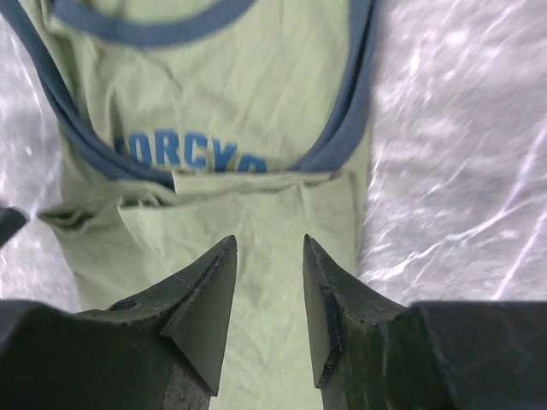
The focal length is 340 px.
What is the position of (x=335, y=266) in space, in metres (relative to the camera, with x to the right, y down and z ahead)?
(0.018, 0.020, 0.108)

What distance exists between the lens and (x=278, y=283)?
25.1 centimetres

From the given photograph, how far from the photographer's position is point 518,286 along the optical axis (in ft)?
0.666

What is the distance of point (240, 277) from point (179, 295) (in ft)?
0.586

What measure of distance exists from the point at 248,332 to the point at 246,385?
0.173 ft

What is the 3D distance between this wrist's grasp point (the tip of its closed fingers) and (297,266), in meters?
0.100

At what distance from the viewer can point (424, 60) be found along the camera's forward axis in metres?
0.189

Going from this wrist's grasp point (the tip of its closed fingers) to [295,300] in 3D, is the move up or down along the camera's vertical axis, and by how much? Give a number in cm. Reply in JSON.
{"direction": "down", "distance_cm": 5.4}

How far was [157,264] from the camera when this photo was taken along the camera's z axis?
26.8cm

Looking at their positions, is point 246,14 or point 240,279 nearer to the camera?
point 246,14

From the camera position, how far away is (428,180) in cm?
20.4

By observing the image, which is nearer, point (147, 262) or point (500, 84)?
point (500, 84)

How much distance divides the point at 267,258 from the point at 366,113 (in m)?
0.122

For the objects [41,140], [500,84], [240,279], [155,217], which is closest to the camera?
[500,84]

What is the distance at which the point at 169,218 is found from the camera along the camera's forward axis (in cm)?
23.7

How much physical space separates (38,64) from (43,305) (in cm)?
28.7

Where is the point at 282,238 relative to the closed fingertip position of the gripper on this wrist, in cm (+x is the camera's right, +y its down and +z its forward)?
(0.7, 0.7, 9.0)

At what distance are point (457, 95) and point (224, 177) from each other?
0.151m

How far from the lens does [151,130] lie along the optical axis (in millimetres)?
253

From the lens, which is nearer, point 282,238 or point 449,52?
point 449,52

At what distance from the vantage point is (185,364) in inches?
2.94

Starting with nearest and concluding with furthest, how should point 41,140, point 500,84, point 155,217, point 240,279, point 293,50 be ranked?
point 500,84 < point 293,50 < point 155,217 < point 240,279 < point 41,140

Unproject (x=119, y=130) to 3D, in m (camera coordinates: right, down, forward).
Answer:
(-0.126, -0.057, 0.261)

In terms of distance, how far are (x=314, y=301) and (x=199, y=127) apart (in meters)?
0.179

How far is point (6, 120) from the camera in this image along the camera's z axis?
0.296 m

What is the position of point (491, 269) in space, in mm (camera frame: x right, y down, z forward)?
(131, 41, 205)

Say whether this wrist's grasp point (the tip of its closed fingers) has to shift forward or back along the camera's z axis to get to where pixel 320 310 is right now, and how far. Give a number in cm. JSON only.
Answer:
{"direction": "back", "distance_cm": 6.7}
